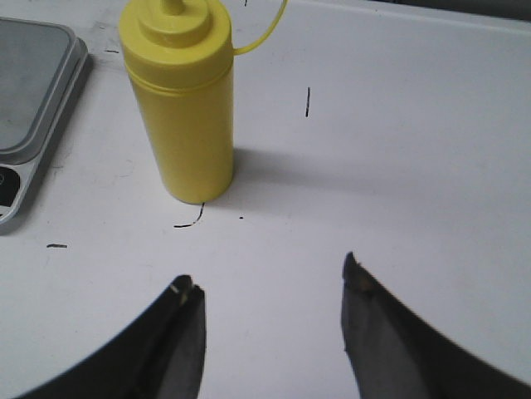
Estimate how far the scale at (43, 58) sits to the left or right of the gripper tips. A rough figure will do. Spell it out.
twenty centimetres to the left
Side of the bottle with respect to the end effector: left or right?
left
